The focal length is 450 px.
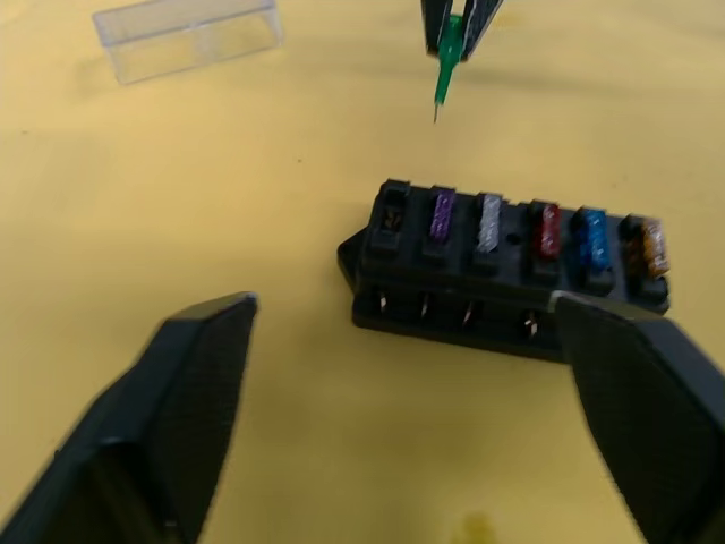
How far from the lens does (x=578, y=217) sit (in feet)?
0.461

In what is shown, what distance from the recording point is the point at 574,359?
0.298ft

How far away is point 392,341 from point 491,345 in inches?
1.24

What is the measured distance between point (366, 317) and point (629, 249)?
0.084 meters

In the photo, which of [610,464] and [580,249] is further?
[580,249]

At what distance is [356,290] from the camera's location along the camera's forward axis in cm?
14.3

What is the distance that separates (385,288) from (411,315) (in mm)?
13

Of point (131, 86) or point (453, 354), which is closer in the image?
point (453, 354)

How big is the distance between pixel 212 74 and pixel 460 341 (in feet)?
0.629

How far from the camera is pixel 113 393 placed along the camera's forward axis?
62 mm

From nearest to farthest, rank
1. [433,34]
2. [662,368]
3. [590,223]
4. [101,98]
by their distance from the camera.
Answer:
[662,368] < [433,34] < [590,223] < [101,98]

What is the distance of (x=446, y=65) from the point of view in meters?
0.110

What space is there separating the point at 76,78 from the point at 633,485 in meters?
0.293

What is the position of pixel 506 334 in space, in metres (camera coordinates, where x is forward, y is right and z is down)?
(0.138, 0.045, 0.021)

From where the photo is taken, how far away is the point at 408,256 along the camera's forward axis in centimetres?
13.3

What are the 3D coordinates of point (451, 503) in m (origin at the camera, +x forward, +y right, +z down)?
(0.115, 0.023, 0.061)

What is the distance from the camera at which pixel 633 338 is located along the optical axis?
0.070m

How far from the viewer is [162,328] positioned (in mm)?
72

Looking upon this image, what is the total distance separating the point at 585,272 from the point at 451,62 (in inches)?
2.71

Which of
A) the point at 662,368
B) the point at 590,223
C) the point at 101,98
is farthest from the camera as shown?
the point at 101,98

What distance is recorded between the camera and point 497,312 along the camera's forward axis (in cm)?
13.6

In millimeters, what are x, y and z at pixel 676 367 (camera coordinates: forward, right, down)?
(63, 45, 14)
